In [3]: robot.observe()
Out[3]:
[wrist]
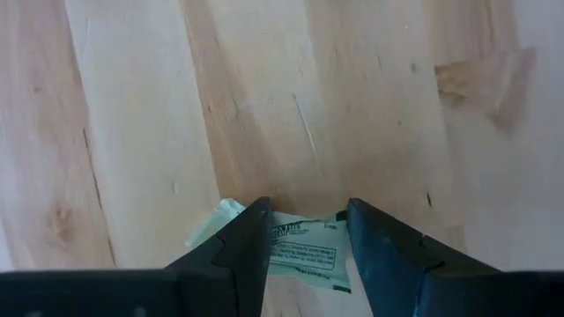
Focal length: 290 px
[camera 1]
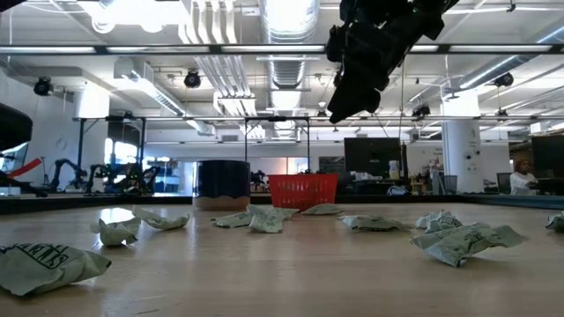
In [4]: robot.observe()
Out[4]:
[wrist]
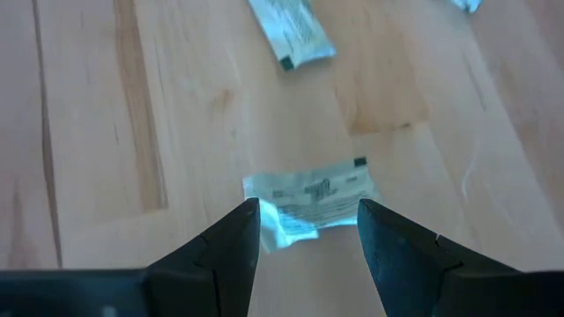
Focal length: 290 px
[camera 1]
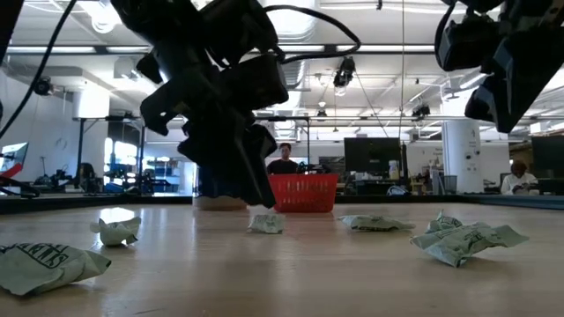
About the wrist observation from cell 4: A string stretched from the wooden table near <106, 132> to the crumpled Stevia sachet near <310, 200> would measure 9.4 cm.
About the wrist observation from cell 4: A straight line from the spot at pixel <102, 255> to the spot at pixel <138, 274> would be 9.8 cm long.
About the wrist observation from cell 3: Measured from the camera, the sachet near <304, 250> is 10.5 cm away.
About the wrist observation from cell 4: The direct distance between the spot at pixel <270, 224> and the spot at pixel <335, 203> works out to 2.9 cm.
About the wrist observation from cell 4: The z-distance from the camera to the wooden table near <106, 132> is 12.5 cm.
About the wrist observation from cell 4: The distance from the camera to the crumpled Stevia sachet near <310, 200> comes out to 12.3 cm.
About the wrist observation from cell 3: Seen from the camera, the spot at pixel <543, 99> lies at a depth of 10.4 cm.
